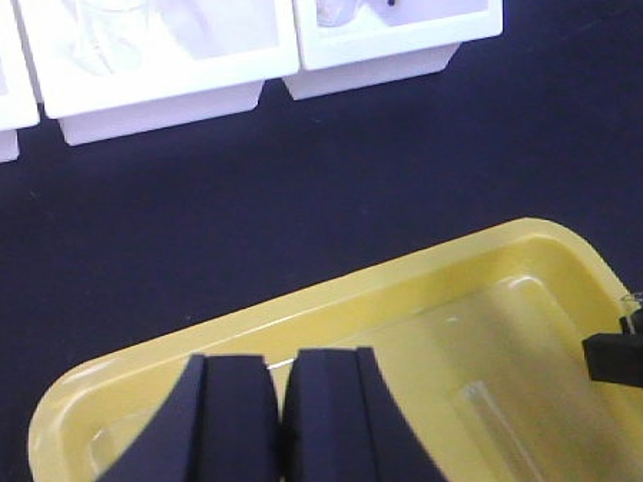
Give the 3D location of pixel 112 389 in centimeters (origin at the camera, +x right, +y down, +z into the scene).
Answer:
(-9.8, 7.0, 32.6)

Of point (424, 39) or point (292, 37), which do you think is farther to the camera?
point (424, 39)

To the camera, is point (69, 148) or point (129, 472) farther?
point (69, 148)

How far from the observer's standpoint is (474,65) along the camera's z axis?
0.561 meters

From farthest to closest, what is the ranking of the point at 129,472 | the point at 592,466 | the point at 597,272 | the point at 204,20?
the point at 204,20 > the point at 597,272 > the point at 592,466 > the point at 129,472

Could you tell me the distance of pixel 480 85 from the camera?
1.805ft

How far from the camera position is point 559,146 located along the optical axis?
1.734 feet

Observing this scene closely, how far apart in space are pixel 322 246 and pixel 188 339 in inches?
4.67

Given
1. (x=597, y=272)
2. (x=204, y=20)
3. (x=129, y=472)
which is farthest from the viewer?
(x=204, y=20)

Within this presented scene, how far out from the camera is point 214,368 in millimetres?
110

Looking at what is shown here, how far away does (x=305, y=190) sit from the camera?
0.453 m

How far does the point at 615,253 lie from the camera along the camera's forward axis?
479 mm

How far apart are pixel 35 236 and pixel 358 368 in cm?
32.8

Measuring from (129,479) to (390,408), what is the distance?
0.120 ft

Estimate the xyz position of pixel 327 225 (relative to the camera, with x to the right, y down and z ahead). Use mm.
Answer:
(3, -9, 440)

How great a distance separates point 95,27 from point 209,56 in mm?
82

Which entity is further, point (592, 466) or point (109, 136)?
point (109, 136)

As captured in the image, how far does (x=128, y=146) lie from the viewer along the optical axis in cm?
44.2

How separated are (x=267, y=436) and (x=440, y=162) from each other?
41.6 cm

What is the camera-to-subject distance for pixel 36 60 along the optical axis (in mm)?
362

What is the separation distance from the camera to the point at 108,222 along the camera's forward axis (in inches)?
16.02

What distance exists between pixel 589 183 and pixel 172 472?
1.582ft

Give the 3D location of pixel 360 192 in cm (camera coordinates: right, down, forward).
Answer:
(2.5, -3.1, 46.2)
